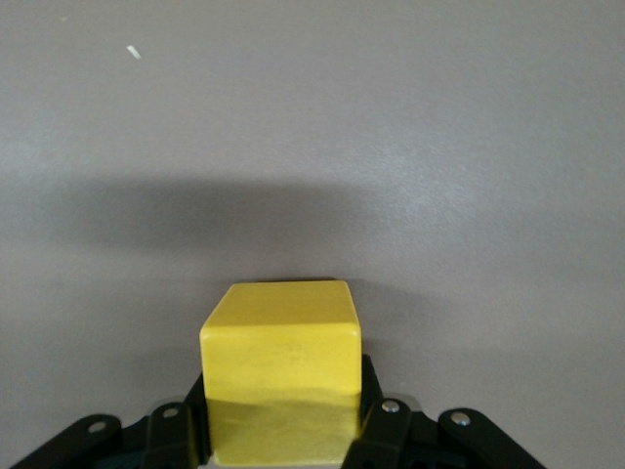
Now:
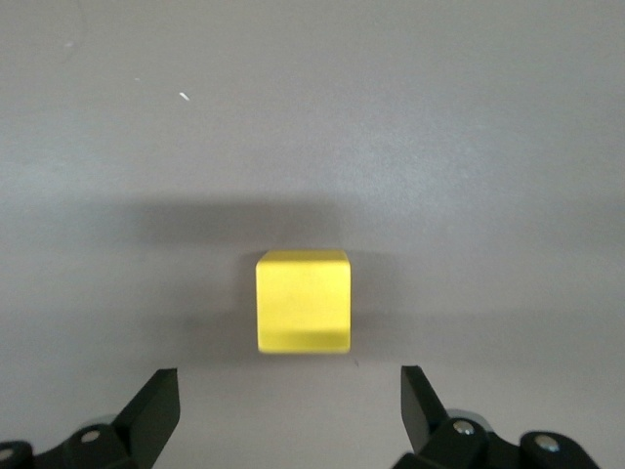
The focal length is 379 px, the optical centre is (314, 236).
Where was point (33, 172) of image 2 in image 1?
out of view
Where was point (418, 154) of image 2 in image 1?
[463, 164]
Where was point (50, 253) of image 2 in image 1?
out of view
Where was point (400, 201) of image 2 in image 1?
[432, 229]
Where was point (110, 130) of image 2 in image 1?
[20, 92]
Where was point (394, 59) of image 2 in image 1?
[440, 23]
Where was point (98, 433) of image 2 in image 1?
on the gripper
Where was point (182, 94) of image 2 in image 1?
[130, 48]
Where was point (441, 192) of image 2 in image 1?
[491, 221]
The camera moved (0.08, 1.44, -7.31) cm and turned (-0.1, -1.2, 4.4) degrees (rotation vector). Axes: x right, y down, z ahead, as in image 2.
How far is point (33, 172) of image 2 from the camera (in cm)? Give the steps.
In image 1: out of view, so can't triangulate
Depth ≈ 24.2 cm
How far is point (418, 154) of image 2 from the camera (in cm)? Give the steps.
In image 1: (463, 164)
Lens distortion: small
Without the rotation = (463, 164) rotated by (0.1, 1.2, -4.4) degrees = (466, 151)
Disparity in x = 466 - 418 = 48 px
Pixels from centre = 466 - 314 = 152 px
Depth = (focal length × move right - pixels from centre × move ahead) / disparity = (379 × 0.08 - 152 × (-7.31)) / 48 = (30.32 - (-1111.12)) / 48 = 1141.44 / 48 = 23.8 cm
